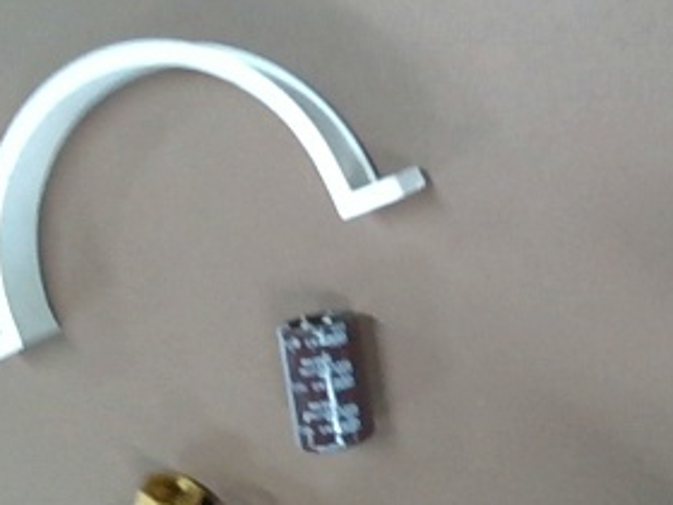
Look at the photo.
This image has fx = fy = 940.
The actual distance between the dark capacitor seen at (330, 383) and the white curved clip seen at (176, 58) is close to 13.1 cm.
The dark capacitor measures 2.7 cm across.
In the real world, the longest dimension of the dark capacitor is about 5.2 cm.
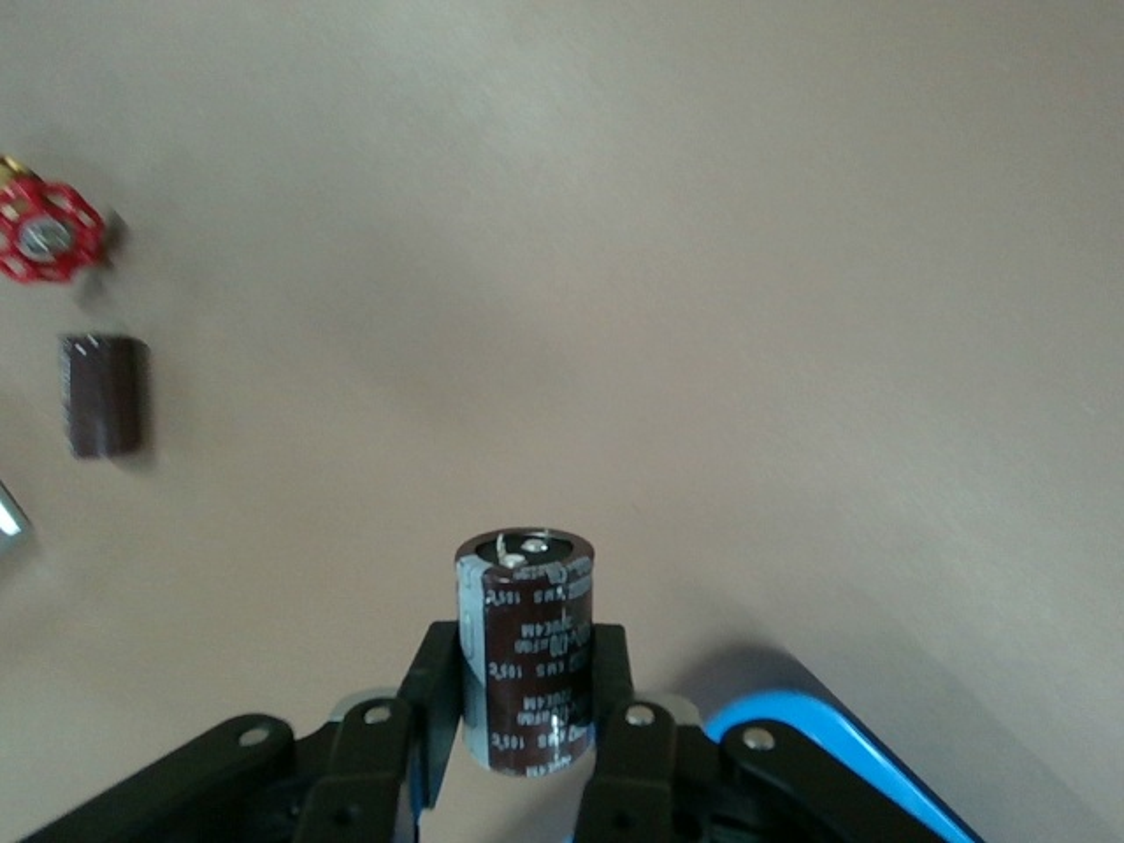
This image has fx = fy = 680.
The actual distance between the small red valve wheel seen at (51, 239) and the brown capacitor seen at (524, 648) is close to 32.0 cm.
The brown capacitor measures 2.8 cm across.
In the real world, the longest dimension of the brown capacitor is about 5.4 cm.
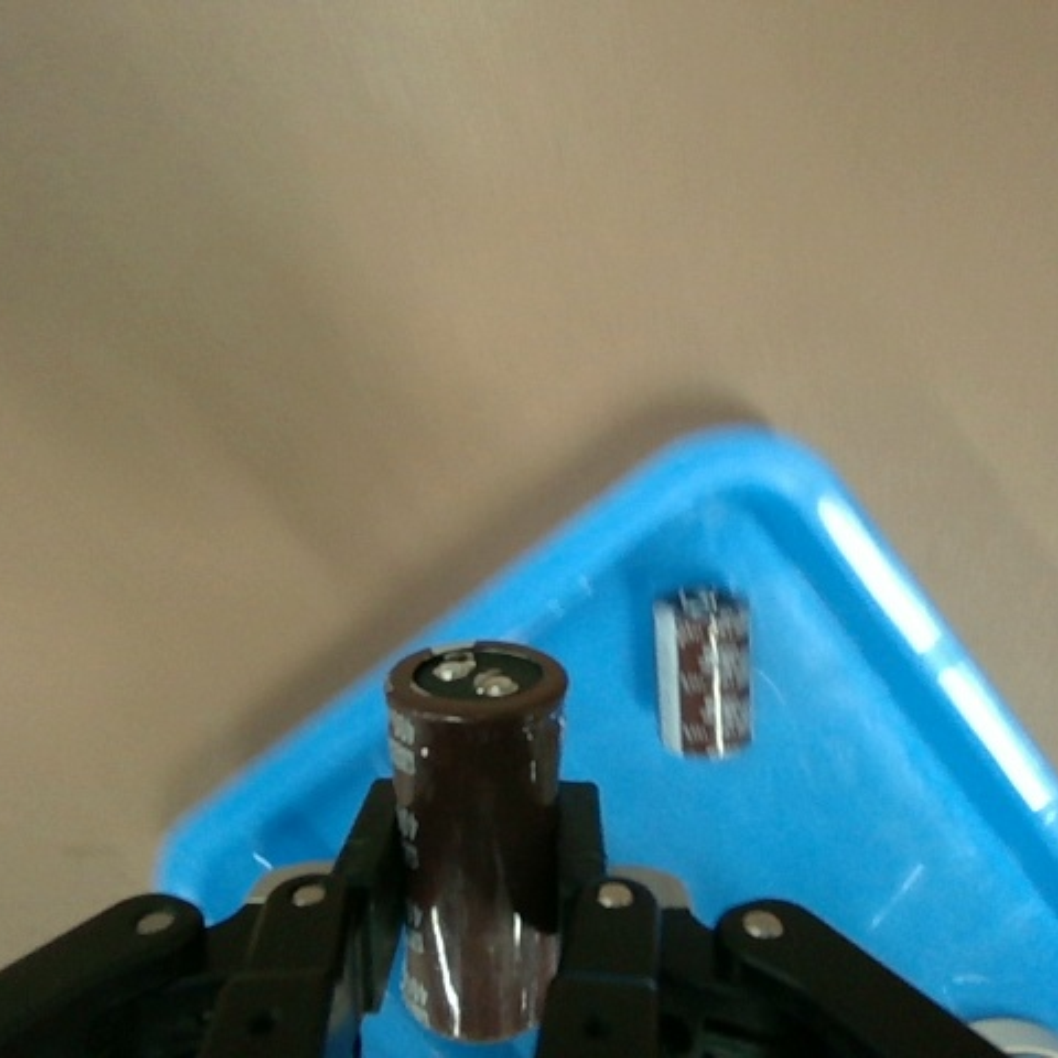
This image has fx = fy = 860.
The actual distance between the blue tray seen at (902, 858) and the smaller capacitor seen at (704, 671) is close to 11.2 cm.
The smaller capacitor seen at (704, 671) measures 2.8 cm across.
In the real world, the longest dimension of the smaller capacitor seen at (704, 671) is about 5.2 cm.
